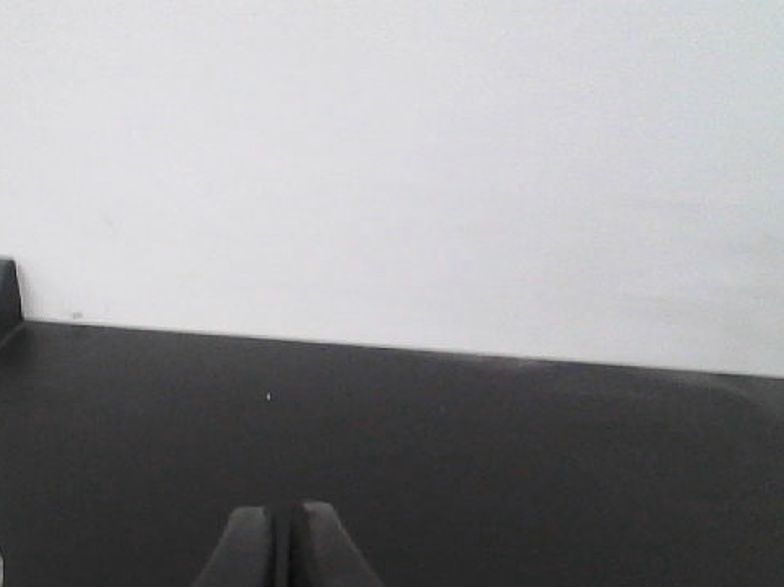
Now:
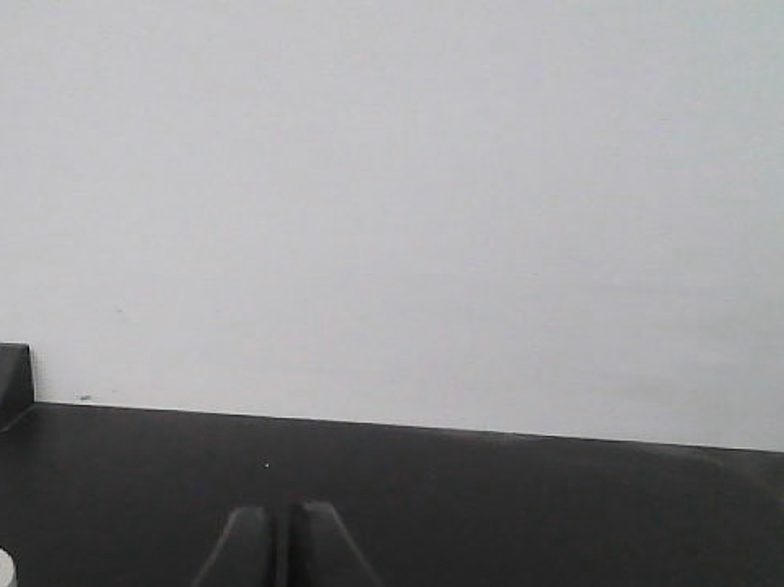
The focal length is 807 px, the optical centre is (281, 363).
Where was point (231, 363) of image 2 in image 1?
[231, 282]
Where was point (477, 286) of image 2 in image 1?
[498, 203]
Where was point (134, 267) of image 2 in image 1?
[125, 177]
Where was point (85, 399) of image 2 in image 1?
[76, 317]
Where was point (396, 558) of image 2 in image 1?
[404, 507]
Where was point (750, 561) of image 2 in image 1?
[773, 511]
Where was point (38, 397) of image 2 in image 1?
[26, 314]
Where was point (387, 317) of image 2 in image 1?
[400, 235]
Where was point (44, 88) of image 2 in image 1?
out of view
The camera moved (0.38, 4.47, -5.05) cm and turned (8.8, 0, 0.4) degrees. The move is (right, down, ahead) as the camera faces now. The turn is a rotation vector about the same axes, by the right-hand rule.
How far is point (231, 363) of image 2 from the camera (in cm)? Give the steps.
In image 1: (231, 282)
Lens distortion: small
Without the rotation = (231, 282) rotated by (-8.8, 0, -0.4) degrees = (231, 407)
Disparity in y = 407 - 363 = 44 px
Pixels from centre = 407 - 363 = 44 px
Depth = (focal length * move down - pixels from centre * move ahead) / disparity = (807 * 4.47 - 44 * (-5.05)) / 44 = (3607.29 - (-222.2)) / 44 = 3829.49 / 44 = 87.0 cm
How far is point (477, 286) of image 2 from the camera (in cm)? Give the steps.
In image 1: (498, 203)
Lens distortion: small
Without the rotation = (498, 203) rotated by (-8.8, 0, -0.4) degrees = (493, 328)
Disparity in y = 328 - 286 = 42 px
Pixels from centre = 328 - 363 = -35 px
Depth = (focal length * move down - pixels from centre * move ahead) / disparity = (807 * 4.47 - (-35) * (-5.05)) / 42 = (3607.29 - 176.75) / 42 = 3430.54 / 42 = 81.7 cm
